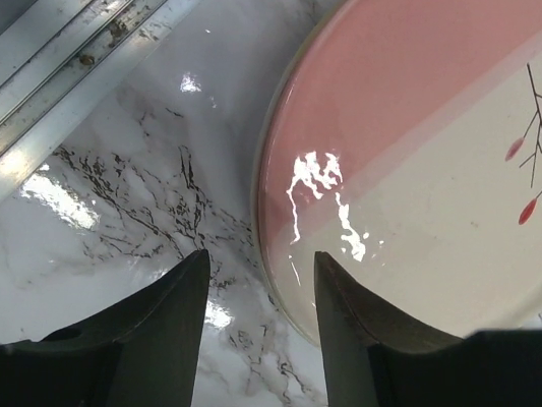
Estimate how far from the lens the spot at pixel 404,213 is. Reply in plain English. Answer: The distance between the lens and the spot at pixel 404,213 is 0.183 m.
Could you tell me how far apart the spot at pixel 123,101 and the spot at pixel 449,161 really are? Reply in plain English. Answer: In the real scene, the spot at pixel 123,101 and the spot at pixel 449,161 are separated by 0.147 m, point to point.
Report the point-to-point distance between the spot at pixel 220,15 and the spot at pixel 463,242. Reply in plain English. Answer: A straight line from the spot at pixel 220,15 to the spot at pixel 463,242 would be 0.158 m long.
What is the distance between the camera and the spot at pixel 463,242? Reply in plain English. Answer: From where the picture was taken, the spot at pixel 463,242 is about 0.197 m away.
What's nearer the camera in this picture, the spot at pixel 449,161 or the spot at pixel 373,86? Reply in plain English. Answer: Of the spot at pixel 373,86 and the spot at pixel 449,161, the one nearer the lens is the spot at pixel 373,86.
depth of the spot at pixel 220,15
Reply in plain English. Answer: The camera's distance to the spot at pixel 220,15 comes out to 0.174 m.
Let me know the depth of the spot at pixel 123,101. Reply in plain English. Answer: As far as I can tell, the spot at pixel 123,101 is 0.175 m from the camera.
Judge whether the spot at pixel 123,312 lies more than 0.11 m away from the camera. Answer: no
